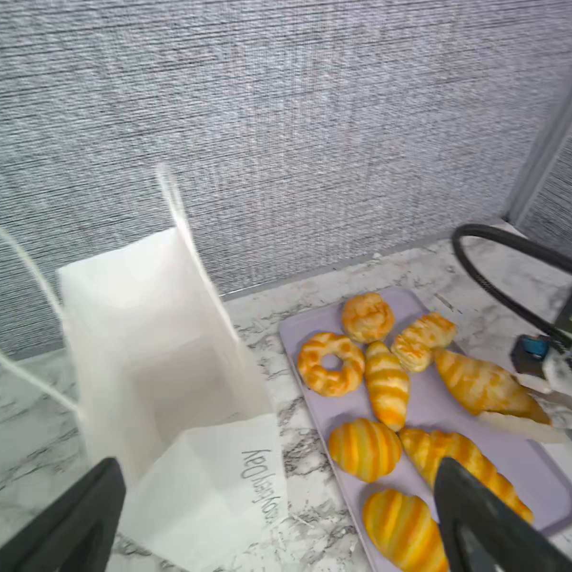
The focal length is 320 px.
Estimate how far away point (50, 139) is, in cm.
40.5
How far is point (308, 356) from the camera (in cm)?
50.2
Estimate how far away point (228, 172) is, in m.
0.516
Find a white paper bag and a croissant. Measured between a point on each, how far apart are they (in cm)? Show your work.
White paper bag: pixel (159, 347), depth: about 36.8 cm
Croissant: pixel (481, 389), depth: about 40.6 cm
Difference across the image: about 39.9 cm
Depth difference = 40.6 - 36.8 = 3.8 cm
Distance = sqrt(difference across the image^2 + depth difference^2) = sqrt(39.9^2 + 3.8^2) = 40.1 cm
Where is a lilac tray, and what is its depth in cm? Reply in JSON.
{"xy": [546, 475], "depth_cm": 40.2}
